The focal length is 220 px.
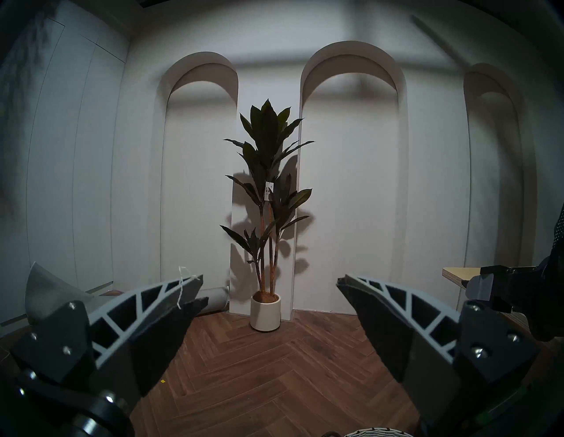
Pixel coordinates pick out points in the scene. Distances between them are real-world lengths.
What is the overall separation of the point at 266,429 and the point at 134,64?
9.412 feet

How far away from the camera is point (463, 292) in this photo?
154.6 centimetres

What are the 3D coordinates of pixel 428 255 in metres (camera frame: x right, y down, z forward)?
(1.095, 0.279, 1.447)

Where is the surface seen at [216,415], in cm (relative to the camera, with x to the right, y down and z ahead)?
(-25.4, 82.9, 75.6)

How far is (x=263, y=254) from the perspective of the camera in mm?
1522

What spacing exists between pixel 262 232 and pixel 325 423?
112.3cm

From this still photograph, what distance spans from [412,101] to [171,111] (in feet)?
6.771

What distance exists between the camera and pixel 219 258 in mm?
1889

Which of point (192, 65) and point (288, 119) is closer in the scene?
point (288, 119)

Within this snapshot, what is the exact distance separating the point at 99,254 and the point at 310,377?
78.22 inches

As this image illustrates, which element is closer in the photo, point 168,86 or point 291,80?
point 291,80

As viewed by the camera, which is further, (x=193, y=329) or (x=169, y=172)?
(x=169, y=172)

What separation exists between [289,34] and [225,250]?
188.3 centimetres

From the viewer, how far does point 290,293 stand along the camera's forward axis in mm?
1623

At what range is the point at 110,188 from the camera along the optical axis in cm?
181.6

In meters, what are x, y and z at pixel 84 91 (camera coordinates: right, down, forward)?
(-1.570, -1.022, 1.378)

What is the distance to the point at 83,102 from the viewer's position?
1.392 meters

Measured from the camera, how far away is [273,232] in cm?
157.9

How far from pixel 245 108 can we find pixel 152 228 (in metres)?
1.329

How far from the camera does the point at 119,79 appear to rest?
67.78 inches

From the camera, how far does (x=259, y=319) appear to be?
1438 millimetres
